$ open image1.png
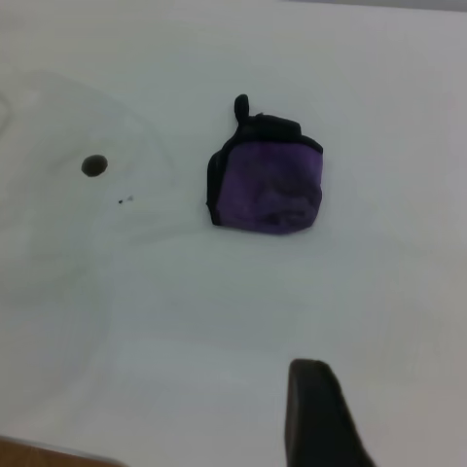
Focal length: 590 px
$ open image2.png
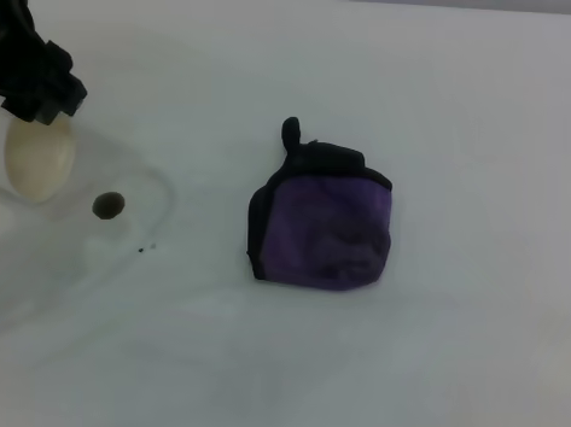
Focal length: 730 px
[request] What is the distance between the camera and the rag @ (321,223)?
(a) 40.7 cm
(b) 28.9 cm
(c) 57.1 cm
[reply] c
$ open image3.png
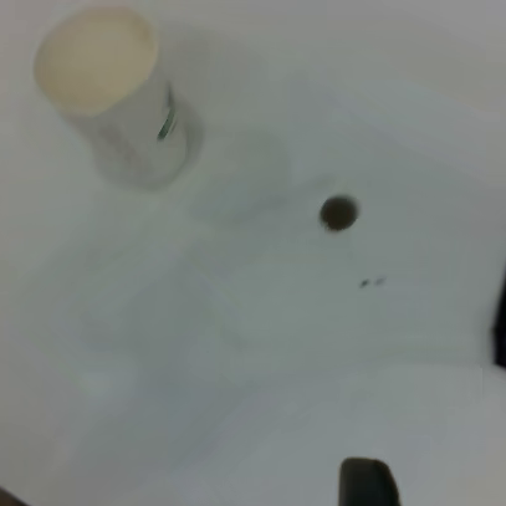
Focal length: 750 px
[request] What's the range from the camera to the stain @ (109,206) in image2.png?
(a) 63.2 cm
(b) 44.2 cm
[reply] a
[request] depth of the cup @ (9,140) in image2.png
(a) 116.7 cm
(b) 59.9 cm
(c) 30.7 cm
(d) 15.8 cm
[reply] b
